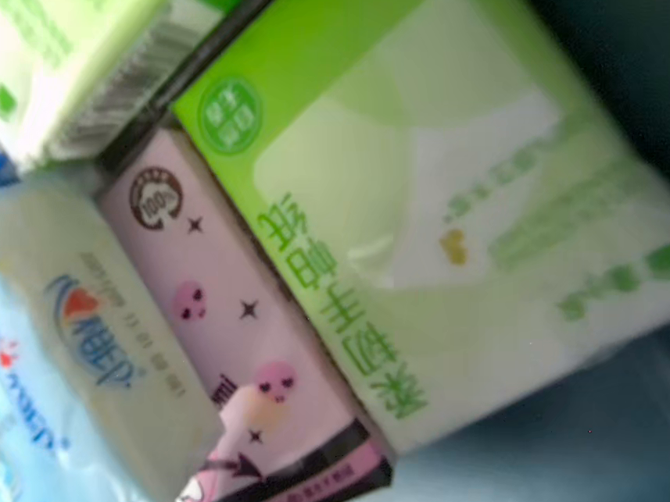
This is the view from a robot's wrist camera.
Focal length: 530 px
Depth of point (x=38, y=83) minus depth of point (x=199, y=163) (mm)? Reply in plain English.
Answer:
That's about -21 mm.
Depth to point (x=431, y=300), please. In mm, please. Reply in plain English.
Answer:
About 83 mm from the camera.
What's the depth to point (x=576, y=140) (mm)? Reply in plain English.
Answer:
That's 79 mm.
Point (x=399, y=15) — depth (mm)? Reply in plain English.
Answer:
Point (x=399, y=15) sits about 82 mm away.
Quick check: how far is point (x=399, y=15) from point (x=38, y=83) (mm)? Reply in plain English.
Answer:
Just about 52 mm.
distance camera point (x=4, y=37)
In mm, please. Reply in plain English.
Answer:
That's 67 mm.
